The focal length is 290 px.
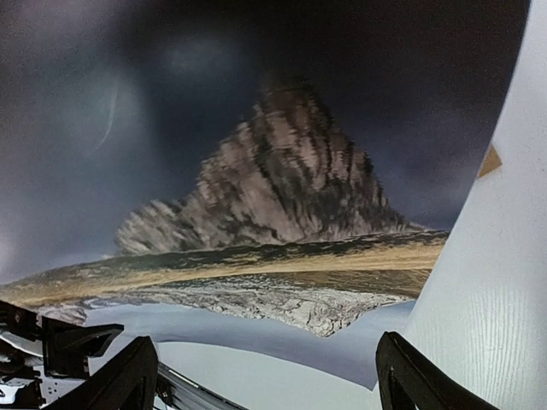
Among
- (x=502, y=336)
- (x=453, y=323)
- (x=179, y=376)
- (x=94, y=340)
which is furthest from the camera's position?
(x=179, y=376)

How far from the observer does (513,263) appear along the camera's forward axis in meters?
0.182

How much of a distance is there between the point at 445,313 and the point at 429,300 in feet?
0.069

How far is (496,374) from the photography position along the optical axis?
0.572 feet

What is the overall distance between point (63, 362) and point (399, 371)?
31.8cm

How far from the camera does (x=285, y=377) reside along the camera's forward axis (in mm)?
361

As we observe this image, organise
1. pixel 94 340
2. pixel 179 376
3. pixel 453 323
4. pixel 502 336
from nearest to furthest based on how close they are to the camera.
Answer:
pixel 502 336
pixel 453 323
pixel 94 340
pixel 179 376

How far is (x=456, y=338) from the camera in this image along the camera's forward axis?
210mm

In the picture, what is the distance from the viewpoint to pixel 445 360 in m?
0.214

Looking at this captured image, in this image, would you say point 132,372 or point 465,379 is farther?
point 465,379

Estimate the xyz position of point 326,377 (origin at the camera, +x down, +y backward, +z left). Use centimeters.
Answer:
(20.9, -31.2, -7.1)

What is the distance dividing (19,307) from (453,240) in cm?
40.4

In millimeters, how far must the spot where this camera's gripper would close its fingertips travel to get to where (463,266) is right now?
213

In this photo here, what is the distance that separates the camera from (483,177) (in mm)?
207

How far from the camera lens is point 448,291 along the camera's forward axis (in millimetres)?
224

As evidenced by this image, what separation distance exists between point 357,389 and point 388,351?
0.257m

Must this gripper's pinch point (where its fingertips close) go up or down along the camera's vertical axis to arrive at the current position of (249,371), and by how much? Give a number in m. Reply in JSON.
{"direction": "down", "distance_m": 0.213}

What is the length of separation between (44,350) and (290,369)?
0.304 m

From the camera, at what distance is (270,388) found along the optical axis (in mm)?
381

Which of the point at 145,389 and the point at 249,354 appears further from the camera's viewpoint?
the point at 249,354

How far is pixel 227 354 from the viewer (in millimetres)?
461

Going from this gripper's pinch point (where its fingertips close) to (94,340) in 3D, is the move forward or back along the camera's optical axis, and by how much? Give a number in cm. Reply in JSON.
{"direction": "forward", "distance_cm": 16.4}

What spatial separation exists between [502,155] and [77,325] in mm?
430

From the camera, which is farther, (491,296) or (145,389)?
(491,296)

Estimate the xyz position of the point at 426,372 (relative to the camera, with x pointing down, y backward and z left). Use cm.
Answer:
(4.6, -6.4, -4.4)

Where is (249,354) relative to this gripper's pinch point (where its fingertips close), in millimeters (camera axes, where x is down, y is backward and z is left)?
(182, -326, 26)

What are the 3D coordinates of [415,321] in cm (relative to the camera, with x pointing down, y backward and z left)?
(11.2, -24.4, -14.3)
